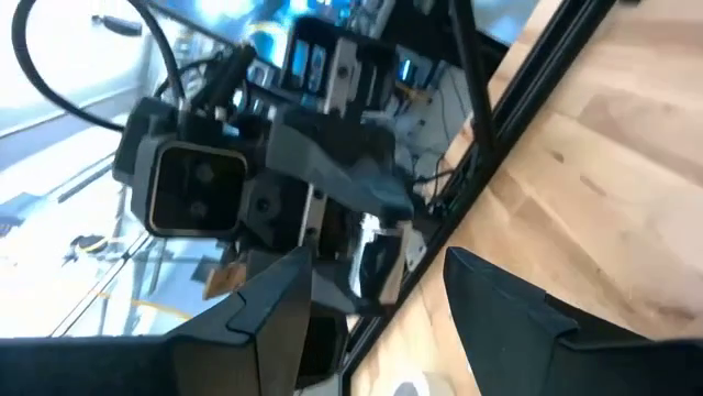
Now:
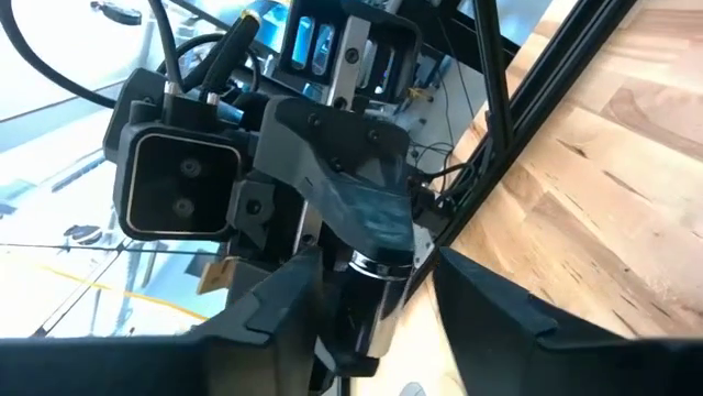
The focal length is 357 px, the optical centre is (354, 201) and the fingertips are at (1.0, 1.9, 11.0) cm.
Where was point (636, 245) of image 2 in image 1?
[606, 246]
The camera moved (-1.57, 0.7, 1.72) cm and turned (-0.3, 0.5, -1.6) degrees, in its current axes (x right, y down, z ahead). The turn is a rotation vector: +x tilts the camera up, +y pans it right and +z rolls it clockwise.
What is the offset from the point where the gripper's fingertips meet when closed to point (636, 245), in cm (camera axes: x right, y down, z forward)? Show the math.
In image 1: (606, 246)
Lens distortion: small
Corrected for the turn = (606, 246) rotated by (0.3, -0.5, 1.6) degrees = (600, 251)
Shift in x = 600 - 636 = -36 px
Pixels from centre = 600 - 354 = 246 px
Depth = (focal length * move right - pixels from centre * move ahead) / shift = (357 * (-1.57) - 246 * 1.72) / (-36) = (-560.49 - 423.12) / (-36) = -983.61 / (-36) = 27.3 cm
Right of the camera: about 21.9 cm
Down from the camera: about 3.4 cm
Offset = (right, down, depth) - fingertips = (21.9, 3.4, 27.3) - (1.0, 1.9, 11.0) = (20.9, 1.5, 16.3) cm
Would closing now pinch that exact spot? no
